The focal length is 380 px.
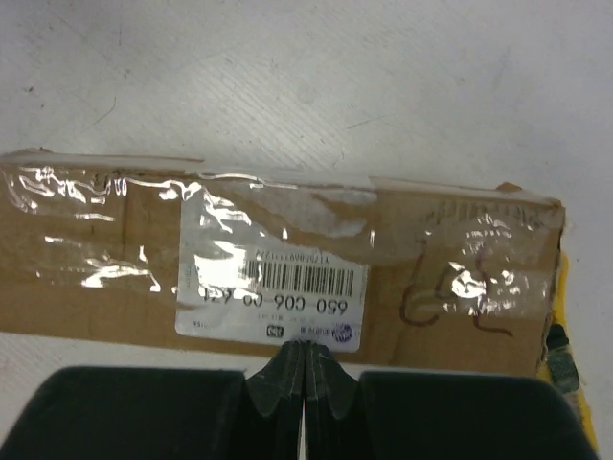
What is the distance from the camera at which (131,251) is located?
0.474 ft

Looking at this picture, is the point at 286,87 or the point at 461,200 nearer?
the point at 461,200

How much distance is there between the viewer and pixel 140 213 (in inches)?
5.63

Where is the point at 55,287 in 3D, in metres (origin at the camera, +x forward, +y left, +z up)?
(0.146, 0.098, -0.023)

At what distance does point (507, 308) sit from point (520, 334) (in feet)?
0.042

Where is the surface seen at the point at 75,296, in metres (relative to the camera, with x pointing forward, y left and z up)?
(0.147, 0.090, -0.027)

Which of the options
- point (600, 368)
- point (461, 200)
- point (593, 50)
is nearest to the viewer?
point (461, 200)

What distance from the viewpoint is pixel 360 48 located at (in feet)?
0.658

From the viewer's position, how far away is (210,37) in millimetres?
202

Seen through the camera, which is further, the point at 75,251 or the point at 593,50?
the point at 593,50

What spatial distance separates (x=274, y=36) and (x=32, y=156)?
129 millimetres

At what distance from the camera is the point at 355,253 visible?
0.141 meters

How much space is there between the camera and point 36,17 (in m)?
0.202

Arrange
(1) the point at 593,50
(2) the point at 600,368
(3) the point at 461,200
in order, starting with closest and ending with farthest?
(3) the point at 461,200 → (1) the point at 593,50 → (2) the point at 600,368

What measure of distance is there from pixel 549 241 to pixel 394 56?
123 millimetres

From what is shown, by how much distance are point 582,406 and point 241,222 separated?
0.734 ft

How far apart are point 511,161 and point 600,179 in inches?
1.97

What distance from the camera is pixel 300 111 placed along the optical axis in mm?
205

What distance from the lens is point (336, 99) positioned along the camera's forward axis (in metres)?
0.204

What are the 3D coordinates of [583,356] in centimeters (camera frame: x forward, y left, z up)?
(21.9, -16.4, -7.5)

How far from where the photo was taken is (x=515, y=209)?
138mm

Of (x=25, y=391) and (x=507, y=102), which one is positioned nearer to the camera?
(x=507, y=102)

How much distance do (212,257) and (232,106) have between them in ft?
0.327
